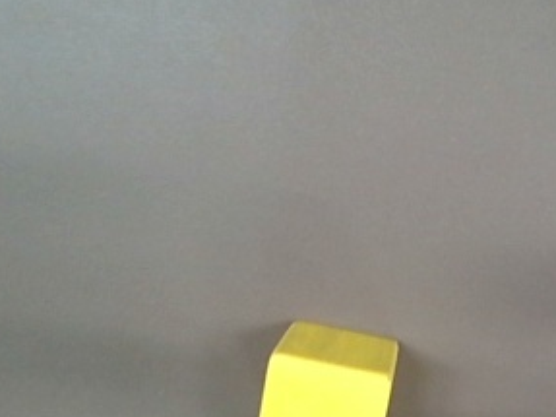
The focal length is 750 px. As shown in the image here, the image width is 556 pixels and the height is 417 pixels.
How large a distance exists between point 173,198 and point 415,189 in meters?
0.107

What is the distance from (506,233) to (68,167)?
0.194m

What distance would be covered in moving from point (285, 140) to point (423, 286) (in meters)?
0.087

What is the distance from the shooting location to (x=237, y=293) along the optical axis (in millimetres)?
348

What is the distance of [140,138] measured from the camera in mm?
346

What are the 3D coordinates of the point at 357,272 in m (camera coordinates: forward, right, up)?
(0.335, 0.036, -0.029)

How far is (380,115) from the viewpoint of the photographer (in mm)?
323

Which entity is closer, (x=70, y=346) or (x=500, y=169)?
(x=500, y=169)

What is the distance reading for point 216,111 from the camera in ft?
1.108

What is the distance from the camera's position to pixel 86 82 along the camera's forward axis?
13.70 inches

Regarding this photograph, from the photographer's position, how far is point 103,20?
34.2 cm

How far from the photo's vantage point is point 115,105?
347 millimetres

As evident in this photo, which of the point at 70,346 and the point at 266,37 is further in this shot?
the point at 70,346

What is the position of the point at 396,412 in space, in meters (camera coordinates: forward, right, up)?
(0.340, 0.055, -0.095)

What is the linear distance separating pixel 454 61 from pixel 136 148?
0.466ft

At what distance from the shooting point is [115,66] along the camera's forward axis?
344 millimetres

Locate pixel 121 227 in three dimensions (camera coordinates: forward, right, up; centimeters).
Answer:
(35.4, -6.8, -1.0)

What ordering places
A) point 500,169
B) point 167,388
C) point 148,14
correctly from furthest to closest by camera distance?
point 167,388
point 148,14
point 500,169

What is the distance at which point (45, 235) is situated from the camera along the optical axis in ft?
1.189

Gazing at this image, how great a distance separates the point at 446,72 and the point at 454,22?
0.066 ft

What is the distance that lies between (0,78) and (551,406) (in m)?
0.283

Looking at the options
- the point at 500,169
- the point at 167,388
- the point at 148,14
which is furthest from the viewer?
the point at 167,388

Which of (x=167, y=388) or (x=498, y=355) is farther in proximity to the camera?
(x=167, y=388)
